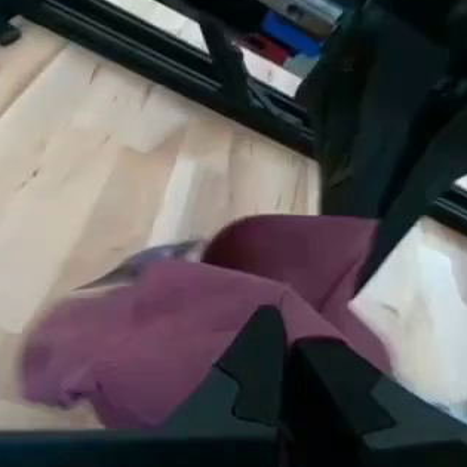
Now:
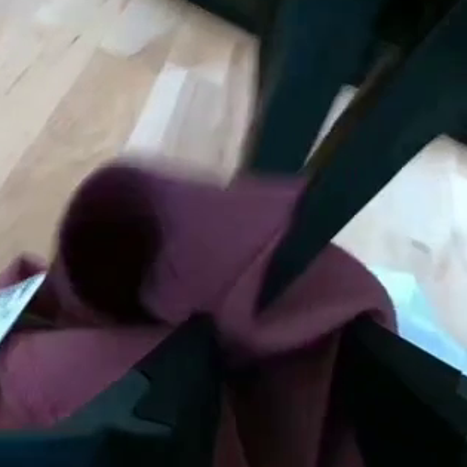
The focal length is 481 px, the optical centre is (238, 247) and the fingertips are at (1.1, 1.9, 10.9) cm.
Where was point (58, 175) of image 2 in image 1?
[101, 260]
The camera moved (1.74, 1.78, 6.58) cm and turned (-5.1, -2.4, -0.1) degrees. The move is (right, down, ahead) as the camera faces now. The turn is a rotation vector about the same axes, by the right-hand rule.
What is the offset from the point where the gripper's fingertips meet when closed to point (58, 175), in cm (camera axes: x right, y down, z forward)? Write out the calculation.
Match in image 1: (101, 260)
Lens distortion: small
Without the rotation = (101, 260) rotated by (5.1, 2.4, 0.1) degrees = (122, 217)
Parallax in x = 122 − 58 = 64 px
Pixels from centre = 122 − 238 = -116 px
Depth = (focal length × move right − pixels from centre × move ahead) ÷ parallax = (481 × 1.74 − (-116) × 6.58) ÷ 64 = (836.94 − (-763.28)) ÷ 64 = 1600.22 ÷ 64 = 25.0 cm
Right of the camera = (x − centre x) × depth ÷ focal length = (58 − 238) × 25.0 ÷ 481 = -9.4 cm
Down from the camera = (y − centre y) × depth ÷ focal length = (175 − 247) × 25.0 ÷ 481 = -3.7 cm
Offset = (right, down, depth) − fingertips = (-9.4, -3.7, 25.0) − (1.1, 1.9, 10.9) = (-10.5, -5.6, 14.1) cm
Between the fingers? no
